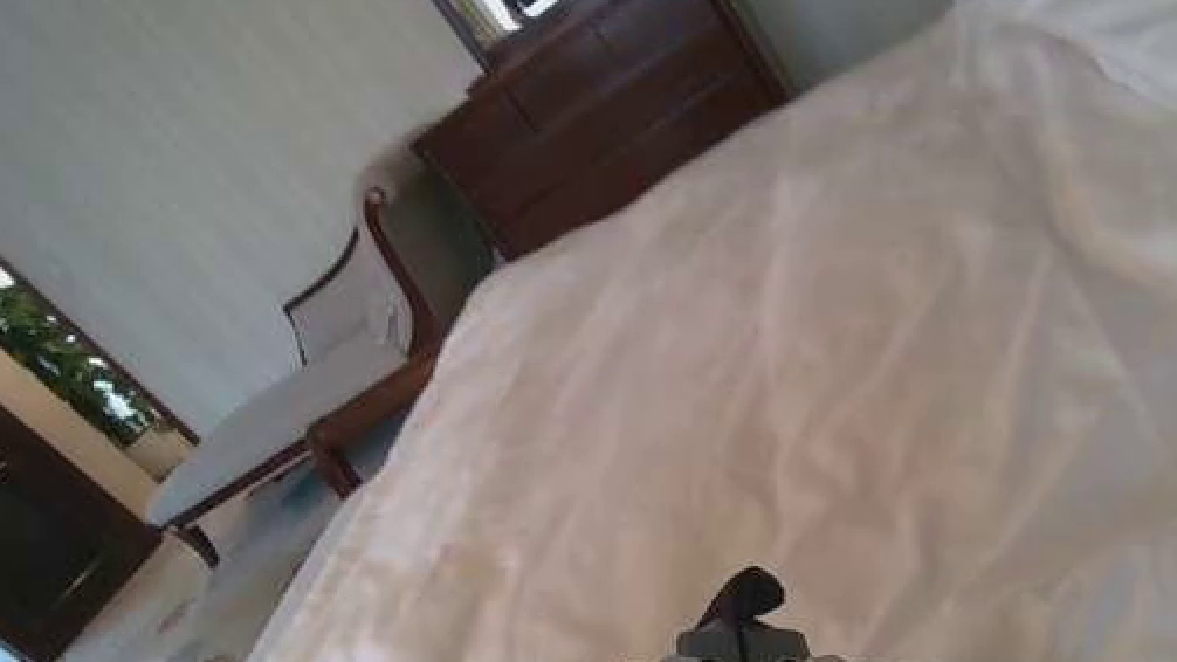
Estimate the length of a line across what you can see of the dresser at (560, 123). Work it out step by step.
Real span ≈ 109.9 cm
Opposite edges: (460, 189), (734, 9)
Apparent span = √((734 − 460)² + (189 − 9)²) = 328 px
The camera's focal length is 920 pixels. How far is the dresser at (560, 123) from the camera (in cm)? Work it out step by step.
Distance from the camera = focal length × real span / apparent span = 920 × 109.9 / 328 = 308.3 cm
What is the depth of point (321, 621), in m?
0.994
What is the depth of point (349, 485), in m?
1.986
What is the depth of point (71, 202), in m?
3.804
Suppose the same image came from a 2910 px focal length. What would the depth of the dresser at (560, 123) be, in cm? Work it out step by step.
Distance from the camera = focal length × real span / apparent span = 2910 × 109.9 / 328 = 975.0 cm
